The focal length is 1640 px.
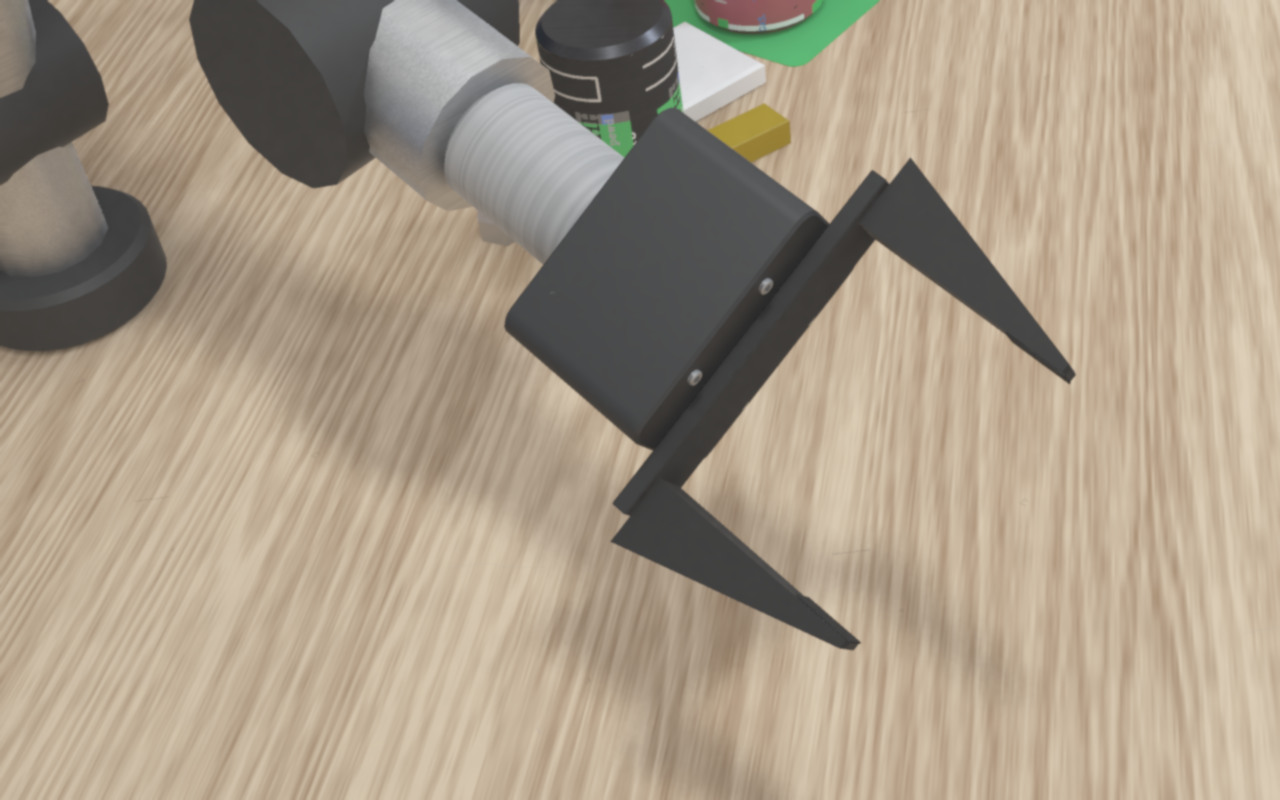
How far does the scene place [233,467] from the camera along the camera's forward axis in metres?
0.765

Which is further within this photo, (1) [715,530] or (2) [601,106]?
(2) [601,106]

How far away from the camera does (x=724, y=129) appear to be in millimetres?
887

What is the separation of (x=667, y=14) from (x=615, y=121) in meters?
0.056

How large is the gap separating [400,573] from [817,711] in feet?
0.631

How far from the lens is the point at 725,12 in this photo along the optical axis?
97.2 centimetres

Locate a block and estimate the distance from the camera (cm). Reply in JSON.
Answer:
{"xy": [755, 132], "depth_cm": 88.2}

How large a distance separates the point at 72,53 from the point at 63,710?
0.313m

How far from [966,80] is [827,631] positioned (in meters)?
0.527

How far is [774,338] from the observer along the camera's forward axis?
49.7cm

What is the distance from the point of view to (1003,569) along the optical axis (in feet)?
2.188

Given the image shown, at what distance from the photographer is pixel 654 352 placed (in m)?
0.484

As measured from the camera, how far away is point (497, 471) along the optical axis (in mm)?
742

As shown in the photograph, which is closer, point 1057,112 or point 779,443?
point 779,443

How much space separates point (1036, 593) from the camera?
65.6 cm

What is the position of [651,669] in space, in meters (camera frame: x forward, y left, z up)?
(0.652, -0.005, -0.107)

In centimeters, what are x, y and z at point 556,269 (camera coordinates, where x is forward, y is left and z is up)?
(50.2, 2.5, 4.0)

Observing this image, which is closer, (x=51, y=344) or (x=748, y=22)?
(x=51, y=344)
